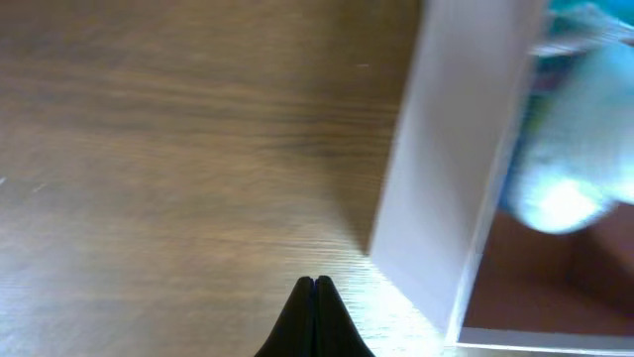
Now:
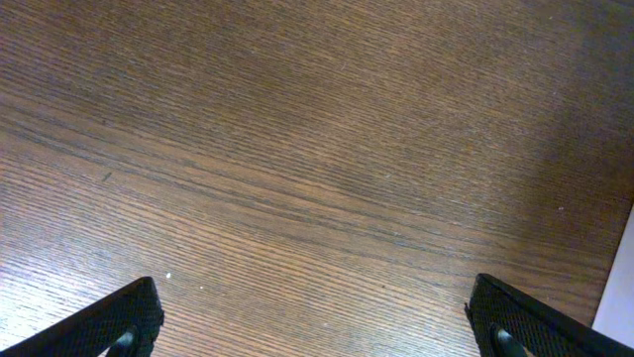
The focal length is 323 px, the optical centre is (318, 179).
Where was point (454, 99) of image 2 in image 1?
out of view
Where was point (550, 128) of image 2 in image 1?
out of view
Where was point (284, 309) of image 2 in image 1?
[129, 193]
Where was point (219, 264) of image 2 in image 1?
[50, 163]
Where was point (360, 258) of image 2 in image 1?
[189, 135]
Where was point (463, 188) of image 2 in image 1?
[271, 58]
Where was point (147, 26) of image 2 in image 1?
out of view
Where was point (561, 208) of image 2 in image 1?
[360, 66]
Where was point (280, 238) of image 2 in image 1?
[107, 129]
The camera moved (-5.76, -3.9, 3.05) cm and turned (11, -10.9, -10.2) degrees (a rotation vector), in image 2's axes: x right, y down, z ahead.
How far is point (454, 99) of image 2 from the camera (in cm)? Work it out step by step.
Match in image 1: out of view, so can't triangulate
Estimated depth ≈ 17.0 cm
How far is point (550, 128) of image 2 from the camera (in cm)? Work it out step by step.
Match in image 1: out of view, so can't triangulate
Estimated depth ≈ 17.2 cm
